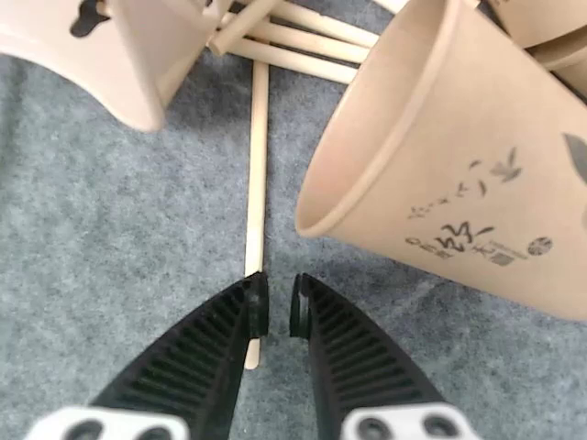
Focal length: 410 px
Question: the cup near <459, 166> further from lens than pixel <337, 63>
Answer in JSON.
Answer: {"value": false}

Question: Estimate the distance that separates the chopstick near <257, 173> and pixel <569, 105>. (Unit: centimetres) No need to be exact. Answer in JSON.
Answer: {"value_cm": 9}

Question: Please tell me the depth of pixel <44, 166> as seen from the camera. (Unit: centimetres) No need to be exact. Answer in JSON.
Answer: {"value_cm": 14}

